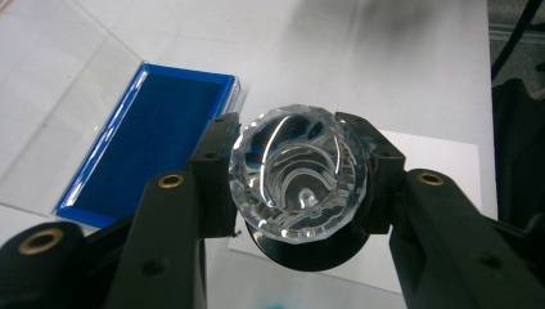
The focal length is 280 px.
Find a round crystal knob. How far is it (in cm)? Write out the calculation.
Location: (297, 168)
Endpoints: (229, 174), (365, 174)
Size in pixels = 365 - 229 = 136 px
Physical size: about 4.1 cm
Distance = focal length * physical size / size in pixels = 280 * 4.1 / 136 = 8.4 cm
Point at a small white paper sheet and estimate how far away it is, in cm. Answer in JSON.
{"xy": [447, 157], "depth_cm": 18.9}
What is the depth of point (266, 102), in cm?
22.3
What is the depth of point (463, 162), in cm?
18.6
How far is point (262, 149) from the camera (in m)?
0.09
